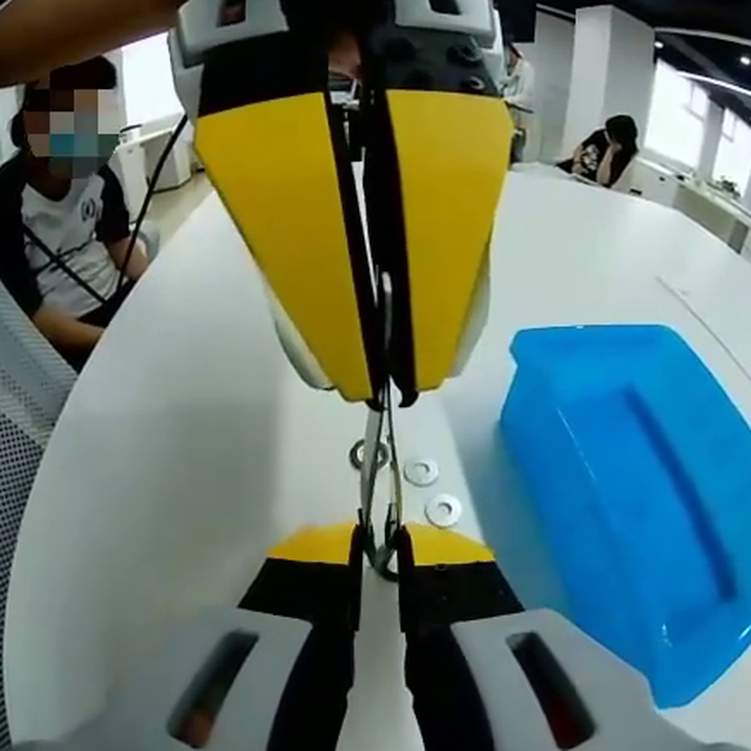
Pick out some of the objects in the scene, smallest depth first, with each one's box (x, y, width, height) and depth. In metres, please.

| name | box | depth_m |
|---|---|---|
| metal washer | [424, 493, 38, 36] | 0.147 |
| metal washer | [402, 459, 38, 29] | 0.161 |

